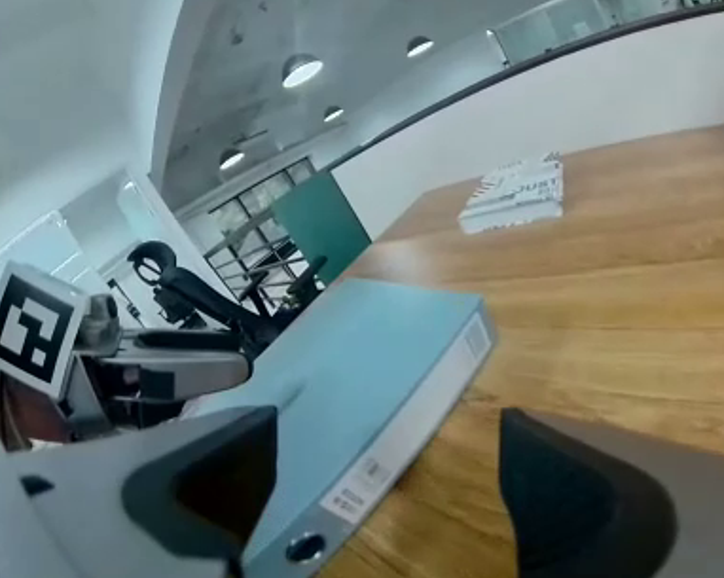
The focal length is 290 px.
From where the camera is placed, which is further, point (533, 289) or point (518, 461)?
point (533, 289)

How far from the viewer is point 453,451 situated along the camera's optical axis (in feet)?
0.659

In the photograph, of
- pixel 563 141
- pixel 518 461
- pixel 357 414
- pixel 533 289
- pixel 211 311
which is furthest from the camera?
pixel 211 311

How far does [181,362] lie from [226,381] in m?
0.033

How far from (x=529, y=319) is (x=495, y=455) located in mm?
143

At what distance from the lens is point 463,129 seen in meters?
0.662

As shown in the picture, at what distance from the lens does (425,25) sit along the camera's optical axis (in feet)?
13.432

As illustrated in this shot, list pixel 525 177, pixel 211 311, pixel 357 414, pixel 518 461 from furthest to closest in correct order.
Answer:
pixel 211 311 → pixel 525 177 → pixel 357 414 → pixel 518 461

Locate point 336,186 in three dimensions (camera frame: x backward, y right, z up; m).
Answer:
(-1.106, -0.107, 0.412)

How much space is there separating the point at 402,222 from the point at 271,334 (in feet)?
2.775

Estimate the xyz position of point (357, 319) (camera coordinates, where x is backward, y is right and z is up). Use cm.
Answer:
(-32.7, -0.5, -3.5)

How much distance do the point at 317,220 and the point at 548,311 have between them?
47.90 inches

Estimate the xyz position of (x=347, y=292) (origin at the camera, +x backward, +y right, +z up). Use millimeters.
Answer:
(-399, -20, -5)

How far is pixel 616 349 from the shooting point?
0.180 metres

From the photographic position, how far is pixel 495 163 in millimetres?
672

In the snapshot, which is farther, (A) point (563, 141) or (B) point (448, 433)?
(A) point (563, 141)

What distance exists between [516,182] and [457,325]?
37.8 centimetres

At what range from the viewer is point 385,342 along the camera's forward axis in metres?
0.265

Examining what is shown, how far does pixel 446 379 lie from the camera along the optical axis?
0.736ft

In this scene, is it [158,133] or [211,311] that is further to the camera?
[158,133]

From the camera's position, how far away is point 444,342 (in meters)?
0.226

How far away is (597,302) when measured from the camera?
224 millimetres

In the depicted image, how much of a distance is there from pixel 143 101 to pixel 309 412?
2.893m
